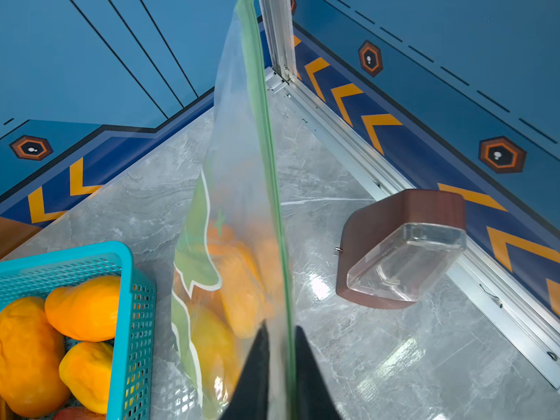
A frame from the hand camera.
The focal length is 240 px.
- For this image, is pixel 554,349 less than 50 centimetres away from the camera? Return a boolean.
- true
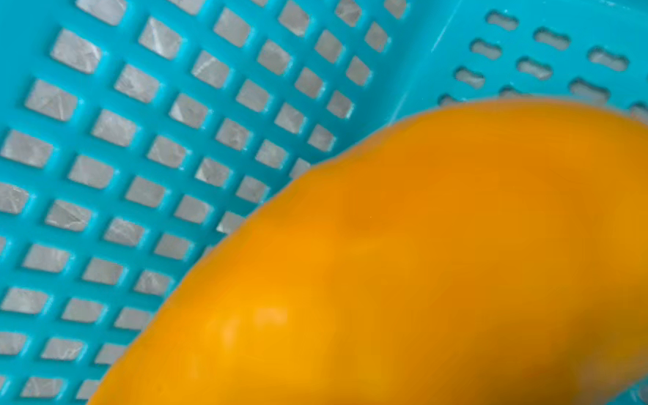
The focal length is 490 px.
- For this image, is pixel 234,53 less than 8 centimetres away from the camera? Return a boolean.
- false
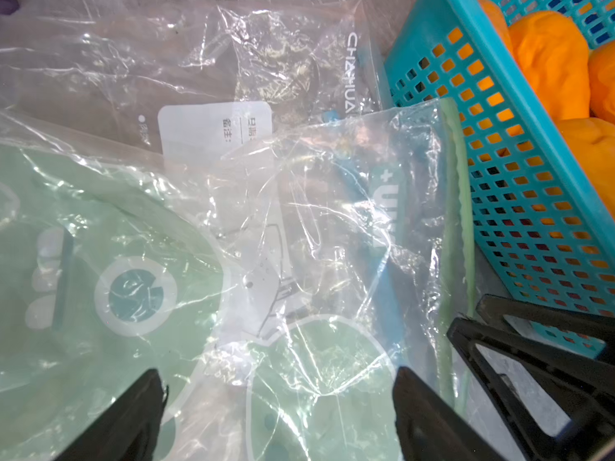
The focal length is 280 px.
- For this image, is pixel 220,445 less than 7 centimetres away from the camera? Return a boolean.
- false
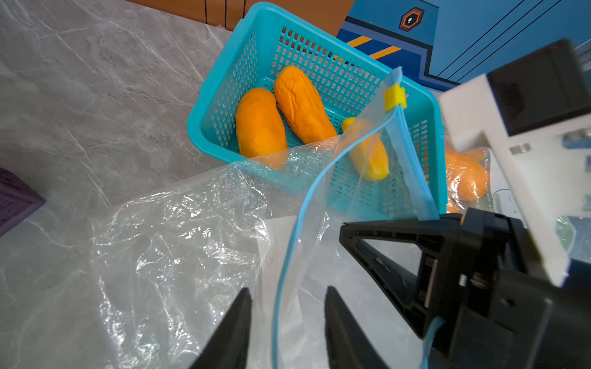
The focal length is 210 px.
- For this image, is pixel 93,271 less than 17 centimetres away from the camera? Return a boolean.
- false
